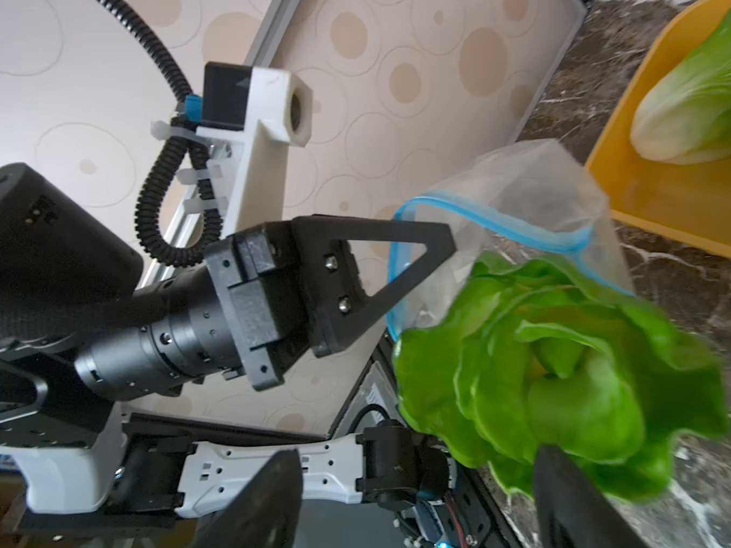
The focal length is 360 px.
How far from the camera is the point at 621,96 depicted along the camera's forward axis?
461 millimetres

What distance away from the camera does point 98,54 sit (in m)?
0.49

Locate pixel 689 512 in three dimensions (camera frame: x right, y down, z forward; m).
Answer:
(0.280, 0.193, 0.280)

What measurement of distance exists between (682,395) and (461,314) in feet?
0.32

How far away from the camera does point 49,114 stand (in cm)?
50.4

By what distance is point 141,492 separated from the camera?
415 millimetres

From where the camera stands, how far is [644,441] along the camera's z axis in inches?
5.15

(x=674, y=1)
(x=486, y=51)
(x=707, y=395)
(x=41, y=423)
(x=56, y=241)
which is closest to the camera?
(x=707, y=395)

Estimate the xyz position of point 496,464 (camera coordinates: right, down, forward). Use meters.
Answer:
(0.067, 0.088, 0.175)

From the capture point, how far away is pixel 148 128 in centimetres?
53.5

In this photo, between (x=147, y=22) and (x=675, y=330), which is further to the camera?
(x=147, y=22)

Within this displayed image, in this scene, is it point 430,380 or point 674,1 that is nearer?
point 430,380

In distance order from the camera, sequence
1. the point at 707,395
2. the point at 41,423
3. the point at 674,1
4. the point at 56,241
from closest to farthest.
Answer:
the point at 707,395 → the point at 56,241 → the point at 41,423 → the point at 674,1

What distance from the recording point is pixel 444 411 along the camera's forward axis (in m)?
0.19

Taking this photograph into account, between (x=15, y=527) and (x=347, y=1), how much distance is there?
26.10 inches

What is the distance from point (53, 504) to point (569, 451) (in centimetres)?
39.7

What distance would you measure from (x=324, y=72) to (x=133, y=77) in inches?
9.79

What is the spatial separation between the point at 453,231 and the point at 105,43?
53.3 centimetres

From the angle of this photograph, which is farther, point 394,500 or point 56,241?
point 394,500

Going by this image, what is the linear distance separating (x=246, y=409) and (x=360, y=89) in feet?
1.98

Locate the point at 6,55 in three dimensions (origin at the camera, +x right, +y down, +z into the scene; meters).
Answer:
(-0.407, -0.237, 0.474)

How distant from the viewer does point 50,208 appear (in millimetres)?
171

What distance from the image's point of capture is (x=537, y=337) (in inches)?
5.88
